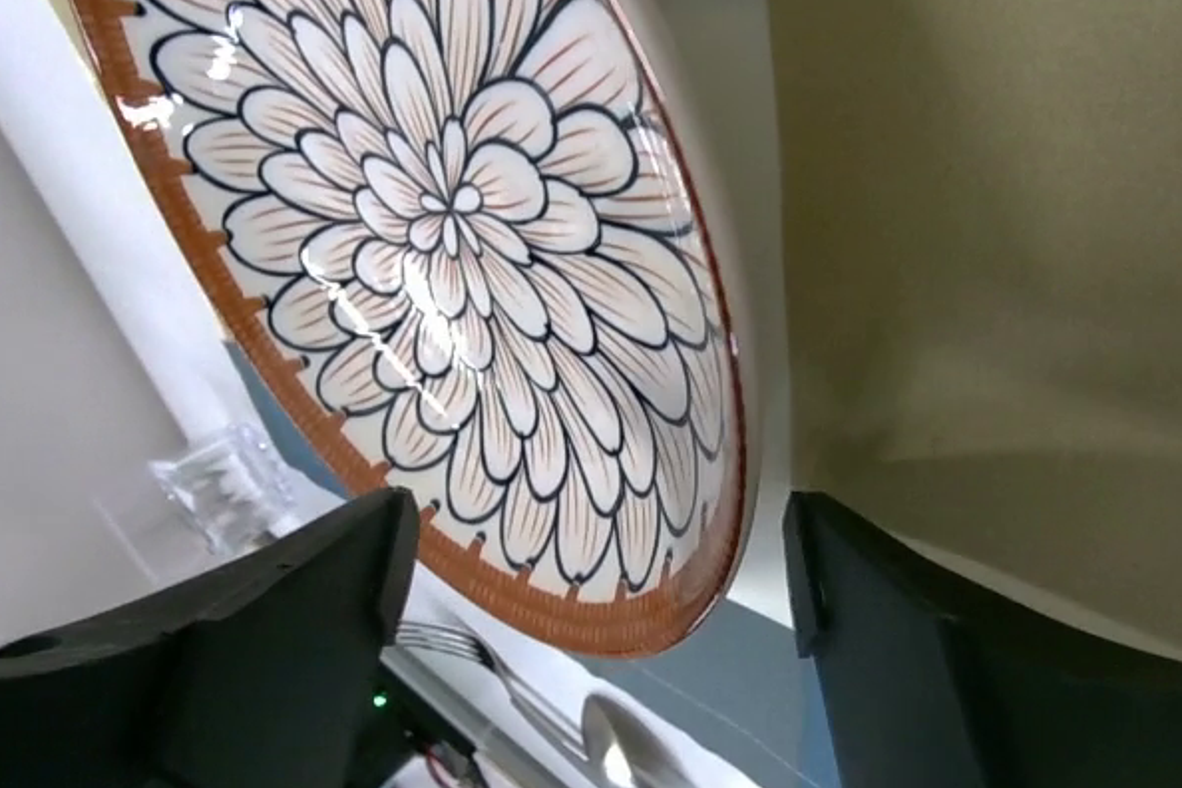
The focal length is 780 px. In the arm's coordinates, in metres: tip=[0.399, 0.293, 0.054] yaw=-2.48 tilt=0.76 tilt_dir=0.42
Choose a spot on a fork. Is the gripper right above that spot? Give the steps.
Fork: at (418, 635)
Where the gripper would land: (660, 458)
Gap right in the picture ≈ -0.192 m
Gap up in the picture ≈ -0.283 m
Picture right, in the arm's axes = (cos(yaw), sin(yaw)) = (cos(-2.48), sin(-2.48)) = (-0.789, -0.614)
Picture up, in the arm's axes = (-sin(yaw), cos(yaw)) = (0.614, -0.789)
Move = gap right × picture right + gap up × picture up = -0.192 × (-0.789, -0.614) + (-0.283) × (0.614, -0.789) = (-0.022, 0.341) m
New position = tip + move = (0.399, 0.293) + (-0.022, 0.341) = (0.377, 0.634) m
Distance to move = √((-0.022)² + 0.341²) = 0.342 m
Lined up (within 0.02 m)? 0.342 ≥ 0.02, so no
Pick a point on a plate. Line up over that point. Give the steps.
Plate: at (404, 142)
Where the gripper would land: (660, 458)
Gap right in the picture ≈ -0.080 m
Gap up in the picture ≈ 0.043 m
Picture right, in the arm's axes = (cos(yaw), sin(yaw)) = (cos(-2.48), sin(-2.48)) = (-0.789, -0.614)
Picture up, in the arm's axes = (-sin(yaw), cos(yaw)) = (0.614, -0.789)
Move = gap right × picture right + gap up × picture up = -0.080 × (-0.789, -0.614) + 0.043 × (0.614, -0.789) = (0.090, 0.015) m
New position = tip + move = (0.399, 0.293) + (0.090, 0.015) = (0.489, 0.308) m
Distance to move = √(0.090² + 0.015²) = 0.091 m
Lined up to begin with (within 0.02 m)? 0.091 ≥ 0.02, so no
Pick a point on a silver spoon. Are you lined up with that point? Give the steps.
Silver spoon: at (631, 761)
Where the gripper would land: (660, 458)
Gap right in the picture ≈ -0.024 m
Gap up in the picture ≈ -0.193 m
Picture right, in the arm's axes = (cos(yaw), sin(yaw)) = (cos(-2.48), sin(-2.48)) = (-0.789, -0.614)
Picture up, in the arm's axes = (-sin(yaw), cos(yaw)) = (0.614, -0.789)
Move = gap right × picture right + gap up × picture up = -0.024 × (-0.789, -0.614) + (-0.193) × (0.614, -0.789) = (-0.100, 0.167) m
New position = tip + move = (0.399, 0.293) + (-0.100, 0.167) = (0.299, 0.460) m
Distance to move = √((-0.100)² + 0.167²) = 0.195 m
Lined up (within 0.02 m)? 0.195 ≥ 0.02, so no
